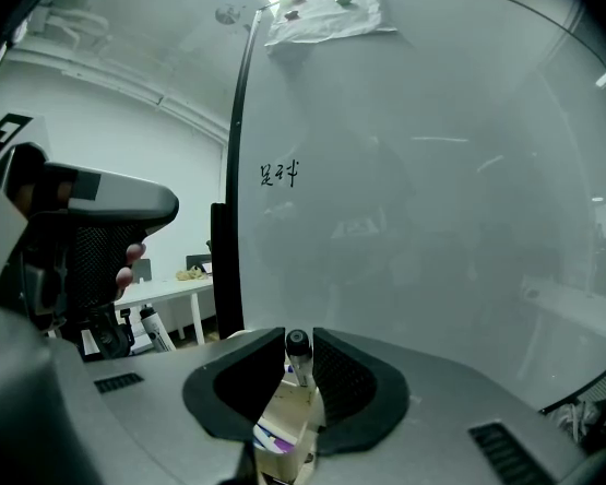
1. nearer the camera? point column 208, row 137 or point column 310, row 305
point column 310, row 305
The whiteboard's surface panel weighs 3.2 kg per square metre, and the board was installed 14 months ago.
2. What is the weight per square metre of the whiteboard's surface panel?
The whiteboard's surface panel weighs 3.2 kg per square metre.
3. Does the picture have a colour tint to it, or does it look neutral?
A cool, greenish tint
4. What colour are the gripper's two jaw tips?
The two jaw tips are black.
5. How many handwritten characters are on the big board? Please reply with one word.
Two
